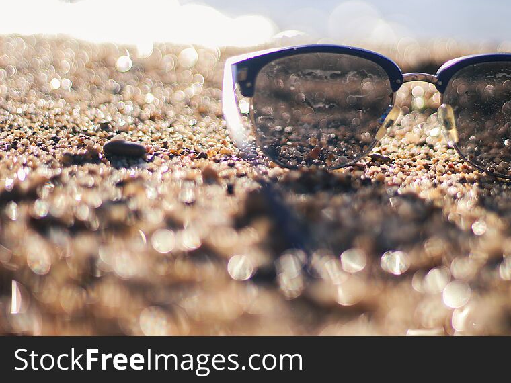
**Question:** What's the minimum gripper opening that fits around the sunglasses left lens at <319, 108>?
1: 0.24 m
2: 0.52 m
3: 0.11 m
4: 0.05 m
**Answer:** 4: 0.05 m

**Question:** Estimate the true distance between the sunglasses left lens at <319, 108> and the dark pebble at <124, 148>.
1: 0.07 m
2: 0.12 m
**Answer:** 1: 0.07 m

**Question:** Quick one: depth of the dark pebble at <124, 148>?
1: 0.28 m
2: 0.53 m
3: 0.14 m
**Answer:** 1: 0.28 m

